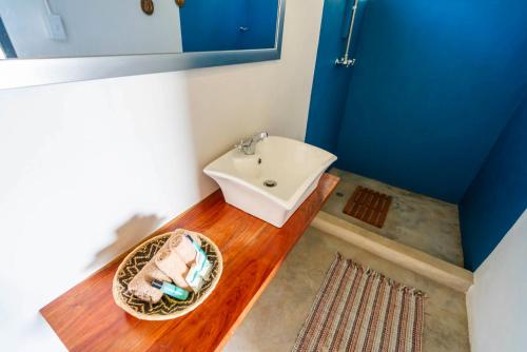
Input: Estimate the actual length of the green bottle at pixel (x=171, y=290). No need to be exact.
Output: About 10 centimetres.
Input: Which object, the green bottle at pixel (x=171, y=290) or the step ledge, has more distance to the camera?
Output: The step ledge is more distant.
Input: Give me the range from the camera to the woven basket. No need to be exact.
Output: That's 76 centimetres.
